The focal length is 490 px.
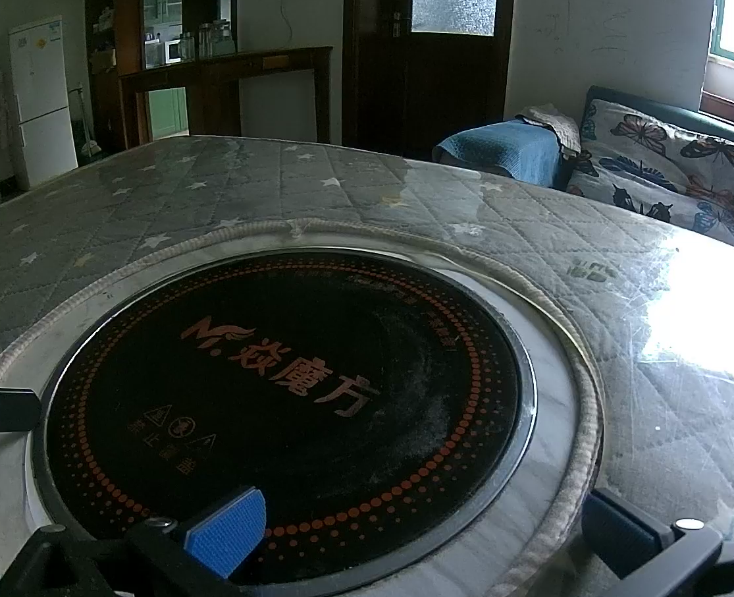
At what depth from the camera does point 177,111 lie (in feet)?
11.549

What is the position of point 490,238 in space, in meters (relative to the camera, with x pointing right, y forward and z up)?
(0.086, 0.333, 0.043)

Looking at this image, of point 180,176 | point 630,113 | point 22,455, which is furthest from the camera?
point 630,113

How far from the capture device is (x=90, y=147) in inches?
149.37

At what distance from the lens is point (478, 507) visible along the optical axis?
14.5cm

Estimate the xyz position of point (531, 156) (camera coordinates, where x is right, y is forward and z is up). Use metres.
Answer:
(0.445, 1.270, 0.410)

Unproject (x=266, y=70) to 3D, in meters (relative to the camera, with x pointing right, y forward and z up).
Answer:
(-0.519, 2.200, 1.138)

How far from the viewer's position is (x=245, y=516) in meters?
0.108

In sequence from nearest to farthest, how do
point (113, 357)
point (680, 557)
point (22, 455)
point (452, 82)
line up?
point (680, 557)
point (22, 455)
point (113, 357)
point (452, 82)

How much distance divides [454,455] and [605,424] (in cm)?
6.6

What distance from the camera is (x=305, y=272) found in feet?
0.951

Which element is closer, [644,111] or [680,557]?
[680,557]

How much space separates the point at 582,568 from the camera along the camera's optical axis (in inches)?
4.73

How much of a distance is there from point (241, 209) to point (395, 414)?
0.271 metres

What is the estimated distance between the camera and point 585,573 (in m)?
0.119

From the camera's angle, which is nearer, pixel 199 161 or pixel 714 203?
pixel 199 161

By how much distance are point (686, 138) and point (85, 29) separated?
188.30 inches

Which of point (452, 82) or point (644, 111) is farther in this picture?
point (452, 82)

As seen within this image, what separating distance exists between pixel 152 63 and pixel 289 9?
2.383 metres

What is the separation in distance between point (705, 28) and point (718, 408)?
1.867m

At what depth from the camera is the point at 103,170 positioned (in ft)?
1.931

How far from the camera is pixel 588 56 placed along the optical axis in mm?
1604

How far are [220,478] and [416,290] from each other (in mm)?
159
